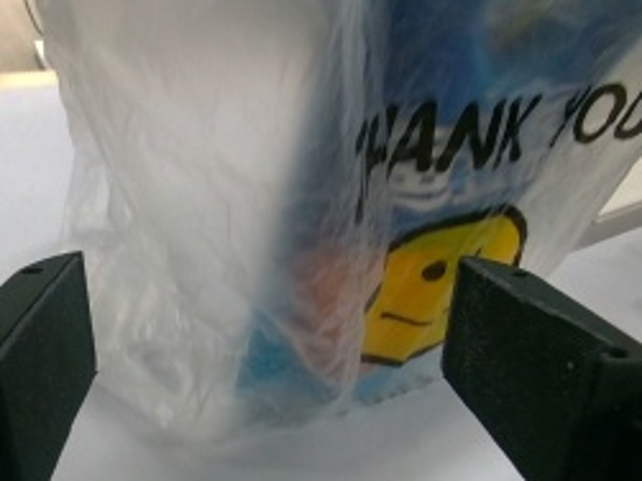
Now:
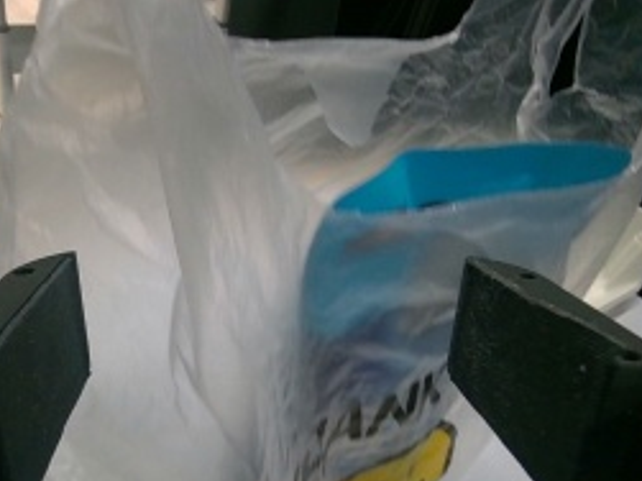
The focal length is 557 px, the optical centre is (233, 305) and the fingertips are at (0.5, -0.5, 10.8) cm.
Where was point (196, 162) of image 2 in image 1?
out of view
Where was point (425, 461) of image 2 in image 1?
[493, 250]
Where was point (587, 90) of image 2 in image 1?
out of view
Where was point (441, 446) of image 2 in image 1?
[509, 242]
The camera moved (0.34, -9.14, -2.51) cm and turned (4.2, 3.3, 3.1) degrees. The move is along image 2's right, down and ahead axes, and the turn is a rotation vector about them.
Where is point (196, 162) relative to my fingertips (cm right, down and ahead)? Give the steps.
Match in image 1: out of view, so can't triangulate
Depth: about 12.4 cm
Right of the camera = (x - centre x) * depth / focal length = (196 - 233) * 12.4 / 557 = -0.8 cm
Down from the camera = (y - centre y) * depth / focal length = (162 - 305) * 12.4 / 557 = -3.2 cm
Offset = (right, down, depth) - fingertips = (-0.8, -3.2, 12.4) - (0.5, -0.5, 10.8) = (-1.3, -2.7, 1.6) cm
Is that point where the fingertips would close? no
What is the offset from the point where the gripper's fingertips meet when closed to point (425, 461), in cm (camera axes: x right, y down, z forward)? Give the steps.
Match in image 1: (493, 250)
Lens distortion: small
Without the rotation = (493, 250) rotated by (-4.2, -3.3, -3.1) degrees = (452, 279)
Shift in y = 279 - 461 = -182 px
Pixels from centre = 279 - 305 = -26 px
Depth = (focal length * move down - pixels from centre * move ahead) / shift = (557 * (-9.14) - (-26) * (-2.51)) / (-182) = (-5090.98 - 65.26) / (-182) = -5156.24 / (-182) = 28.3 cm
Right of the camera = (x - centre x) * depth / focal length = (425 - 233) * 28.3 / 557 = 9.8 cm
Down from the camera = (y - centre y) * depth / focal length = (461 - 305) * 28.3 / 557 = 7.9 cm
Offset = (right, down, depth) - fingertips = (9.8, 7.9, 28.3) - (0.5, -0.5, 10.8) = (9.3, 8.4, 17.5) cm
Is that point where the fingertips would close? no
